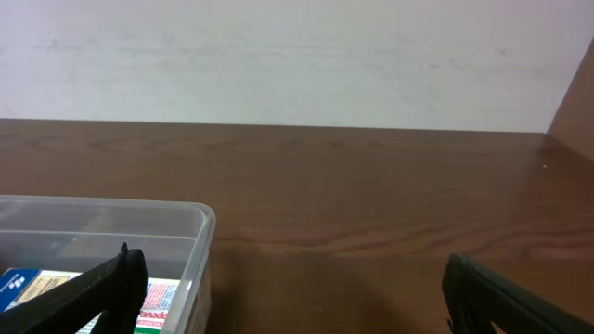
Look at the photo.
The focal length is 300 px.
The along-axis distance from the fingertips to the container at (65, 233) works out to 0.13 metres.
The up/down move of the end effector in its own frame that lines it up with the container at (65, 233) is 0.09 metres down.
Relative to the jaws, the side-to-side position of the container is 0.19 metres to the left.
